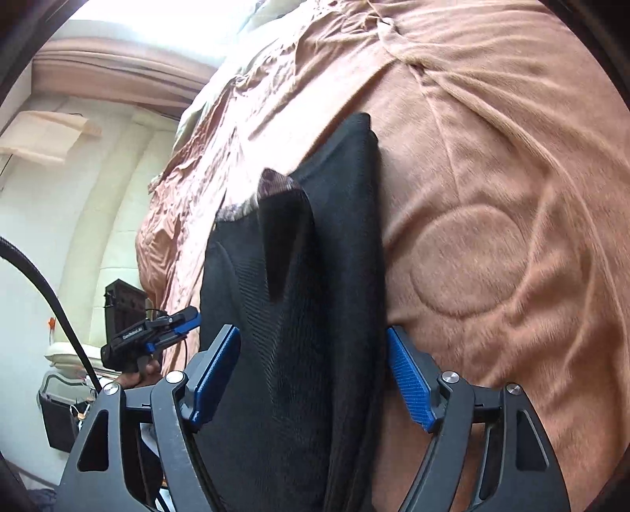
> Taking 70 centimetres as the threshold, is the surface at column 134, row 177 beyond it from the camera?
a: No
b: Yes
b
> distance camera the surface at column 483, row 403
a: 1.8 centimetres
b: 3.2 centimetres
c: 5.7 centimetres
c
> Please estimate how far the surface at column 341, row 295 lies from the surface at column 162, row 117.
a: 107.4 centimetres
b: 183.6 centimetres
b
> how far is the surface at column 397, row 252 from the surface at column 134, row 177 in real life
a: 192.1 centimetres
b: 104.9 centimetres
a
> distance from camera to the surface at column 341, row 295?
a: 11.5 centimetres
b: 23.0 centimetres
a
> How far is the surface at column 367, row 338 from me, looking through this camera?
a: 6.9 centimetres
b: 4.7 centimetres
c: 10.2 centimetres
d: 14.9 centimetres
c
